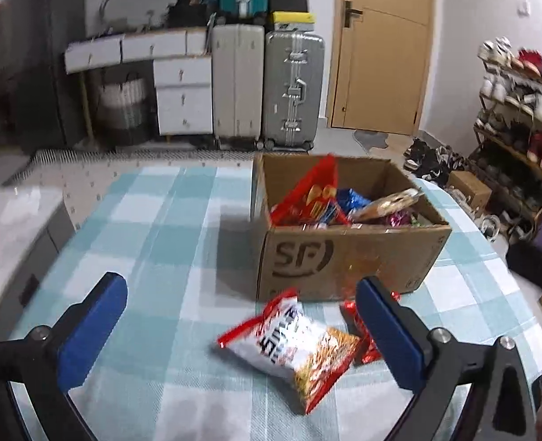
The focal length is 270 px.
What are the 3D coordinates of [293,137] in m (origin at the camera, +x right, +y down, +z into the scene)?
(0.194, -0.669, 2.152)

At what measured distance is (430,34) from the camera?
2.202 metres

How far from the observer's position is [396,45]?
2.333m

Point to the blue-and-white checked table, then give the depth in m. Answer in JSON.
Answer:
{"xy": [159, 237], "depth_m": 0.432}

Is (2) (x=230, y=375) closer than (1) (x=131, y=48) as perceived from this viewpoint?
Yes

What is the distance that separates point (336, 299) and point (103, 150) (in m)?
2.342

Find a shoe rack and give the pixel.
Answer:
[524, 117]

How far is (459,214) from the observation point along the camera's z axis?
22.37 inches

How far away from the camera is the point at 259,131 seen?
2062 mm

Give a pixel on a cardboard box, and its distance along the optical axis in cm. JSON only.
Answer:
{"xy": [341, 260], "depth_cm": 31.0}

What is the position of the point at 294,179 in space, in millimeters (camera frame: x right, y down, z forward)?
(40, -68, 449)

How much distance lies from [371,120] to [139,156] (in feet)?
8.122

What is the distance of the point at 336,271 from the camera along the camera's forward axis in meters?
0.321

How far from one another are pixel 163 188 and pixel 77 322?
526mm

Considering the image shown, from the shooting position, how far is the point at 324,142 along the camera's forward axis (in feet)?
8.068

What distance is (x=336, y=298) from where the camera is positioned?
35.7 centimetres

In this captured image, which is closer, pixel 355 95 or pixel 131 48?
pixel 131 48

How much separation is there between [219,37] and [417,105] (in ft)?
8.085

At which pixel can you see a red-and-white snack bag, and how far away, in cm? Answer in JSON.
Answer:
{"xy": [293, 355], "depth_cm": 25.0}

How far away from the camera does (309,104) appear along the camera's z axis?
198.7cm

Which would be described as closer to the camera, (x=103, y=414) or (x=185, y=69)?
(x=103, y=414)
